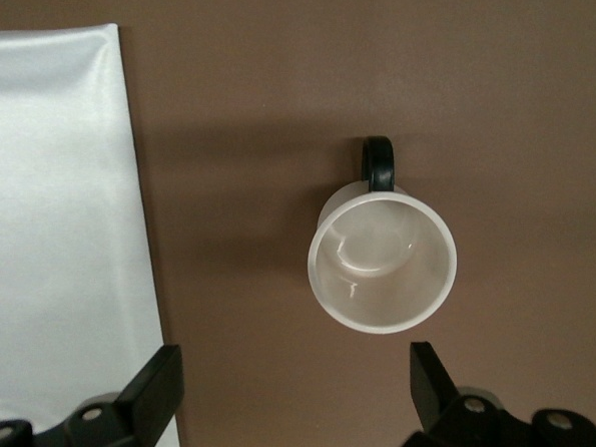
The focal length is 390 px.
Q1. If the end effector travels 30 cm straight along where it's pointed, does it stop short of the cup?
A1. No

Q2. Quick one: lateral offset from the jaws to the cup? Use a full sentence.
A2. Measured left/right from the fingertips, the cup sits 6.3 cm right.

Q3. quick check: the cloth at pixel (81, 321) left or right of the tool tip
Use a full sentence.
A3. For alignment with the cloth, the direction of travel is left.

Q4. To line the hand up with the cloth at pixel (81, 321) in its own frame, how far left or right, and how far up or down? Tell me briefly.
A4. The gripper should go 21.1 cm left and 6.7 cm down.

